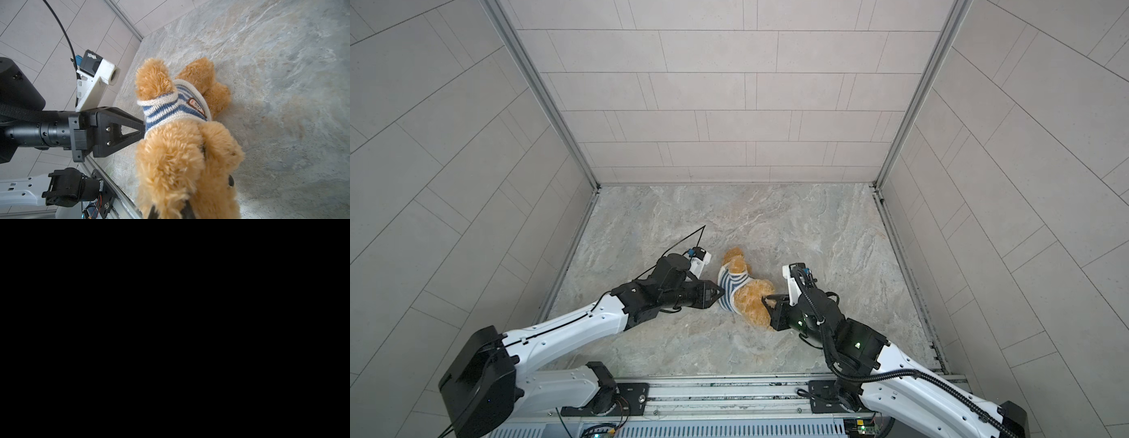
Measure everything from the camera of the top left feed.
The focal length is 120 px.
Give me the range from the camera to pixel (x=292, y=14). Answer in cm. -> 26.2 cm
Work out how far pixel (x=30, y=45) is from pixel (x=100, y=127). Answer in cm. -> 63.8 cm
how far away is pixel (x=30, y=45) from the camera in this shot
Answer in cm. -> 50.4 cm
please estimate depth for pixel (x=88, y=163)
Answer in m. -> 0.589 m
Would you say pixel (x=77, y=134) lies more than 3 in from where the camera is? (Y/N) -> Y
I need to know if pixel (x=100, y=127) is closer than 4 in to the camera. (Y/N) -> N
